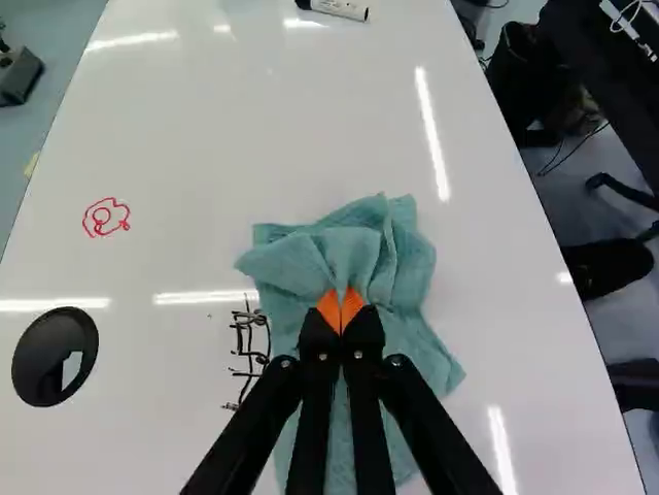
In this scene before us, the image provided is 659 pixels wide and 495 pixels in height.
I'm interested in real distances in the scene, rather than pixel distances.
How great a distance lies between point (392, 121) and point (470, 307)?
0.24 meters

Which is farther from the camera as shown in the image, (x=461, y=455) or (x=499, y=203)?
(x=499, y=203)

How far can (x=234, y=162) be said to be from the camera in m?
0.29

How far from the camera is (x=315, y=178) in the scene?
11.06 inches

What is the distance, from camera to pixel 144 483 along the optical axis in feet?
0.61

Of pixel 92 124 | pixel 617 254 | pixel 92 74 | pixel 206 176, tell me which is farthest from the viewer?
pixel 617 254

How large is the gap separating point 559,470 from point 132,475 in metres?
0.34

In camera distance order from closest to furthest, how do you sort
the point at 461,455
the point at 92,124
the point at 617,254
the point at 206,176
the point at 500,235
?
the point at 461,455, the point at 500,235, the point at 206,176, the point at 92,124, the point at 617,254

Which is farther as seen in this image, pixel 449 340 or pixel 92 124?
pixel 92 124

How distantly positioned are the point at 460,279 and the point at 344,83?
0.30m

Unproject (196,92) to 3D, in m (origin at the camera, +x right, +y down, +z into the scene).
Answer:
(-0.196, -0.225, 0.330)

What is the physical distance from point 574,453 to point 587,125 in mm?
1691

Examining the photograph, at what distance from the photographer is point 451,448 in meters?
0.09

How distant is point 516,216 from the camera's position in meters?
0.26

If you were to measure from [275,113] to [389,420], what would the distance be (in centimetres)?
35.5

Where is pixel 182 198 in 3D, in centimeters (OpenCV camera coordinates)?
(-17.7, -6.6, 27.4)

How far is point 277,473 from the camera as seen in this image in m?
0.19

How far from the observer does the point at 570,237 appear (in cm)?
109.7

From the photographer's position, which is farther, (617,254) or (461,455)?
(617,254)

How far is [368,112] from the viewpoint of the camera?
314mm

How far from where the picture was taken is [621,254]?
82.3cm

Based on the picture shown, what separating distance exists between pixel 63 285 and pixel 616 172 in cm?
198.7

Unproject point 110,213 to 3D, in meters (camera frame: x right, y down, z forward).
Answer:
(-0.256, -0.048, 0.269)
